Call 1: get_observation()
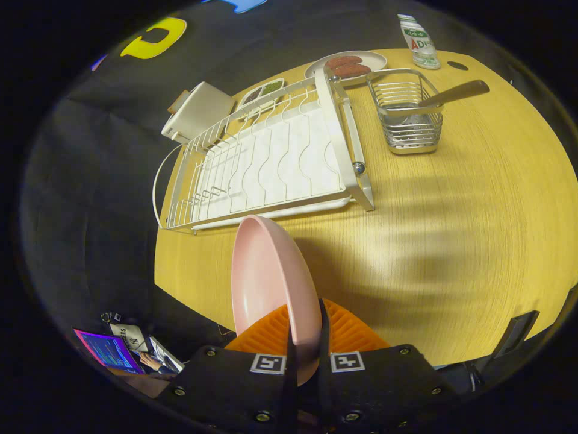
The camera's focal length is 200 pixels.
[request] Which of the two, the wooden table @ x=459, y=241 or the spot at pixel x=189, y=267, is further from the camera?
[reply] spot at pixel x=189, y=267
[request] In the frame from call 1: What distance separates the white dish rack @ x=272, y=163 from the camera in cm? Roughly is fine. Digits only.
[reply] 36
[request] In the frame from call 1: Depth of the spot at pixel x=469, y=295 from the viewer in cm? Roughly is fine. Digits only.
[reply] 13
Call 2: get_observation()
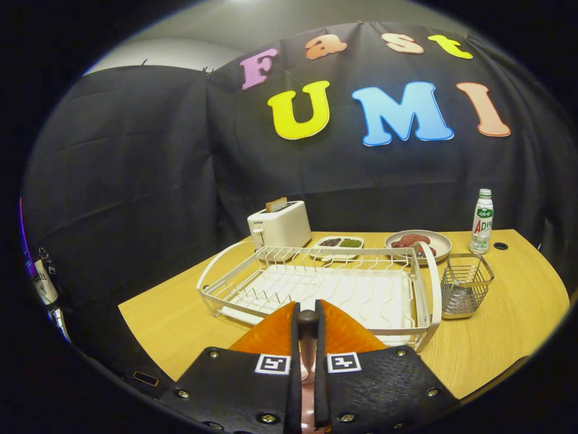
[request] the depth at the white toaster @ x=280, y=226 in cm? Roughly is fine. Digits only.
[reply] 57
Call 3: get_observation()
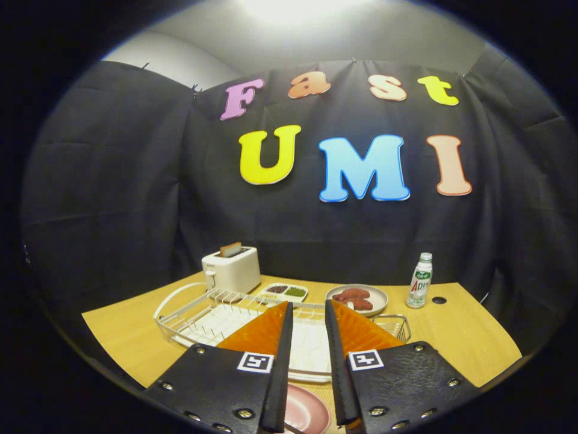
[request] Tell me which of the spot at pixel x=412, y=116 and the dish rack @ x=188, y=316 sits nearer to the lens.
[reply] dish rack @ x=188, y=316
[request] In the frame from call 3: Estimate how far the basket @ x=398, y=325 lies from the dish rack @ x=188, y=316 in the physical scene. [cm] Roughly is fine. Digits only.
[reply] 57
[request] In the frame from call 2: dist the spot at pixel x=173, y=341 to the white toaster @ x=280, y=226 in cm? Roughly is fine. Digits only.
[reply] 45
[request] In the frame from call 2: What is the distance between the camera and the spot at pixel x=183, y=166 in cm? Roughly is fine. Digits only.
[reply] 88
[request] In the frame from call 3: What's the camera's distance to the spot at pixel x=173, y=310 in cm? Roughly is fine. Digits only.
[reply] 46
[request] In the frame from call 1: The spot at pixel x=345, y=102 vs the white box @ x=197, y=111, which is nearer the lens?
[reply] spot at pixel x=345, y=102
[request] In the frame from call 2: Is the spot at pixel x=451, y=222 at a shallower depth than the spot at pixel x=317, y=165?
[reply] Yep.
